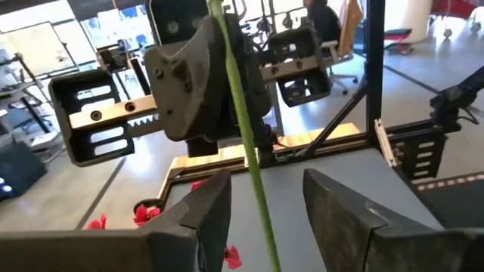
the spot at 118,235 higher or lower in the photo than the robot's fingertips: lower
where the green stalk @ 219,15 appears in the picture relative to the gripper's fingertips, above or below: above
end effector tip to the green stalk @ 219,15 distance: 7.4 cm
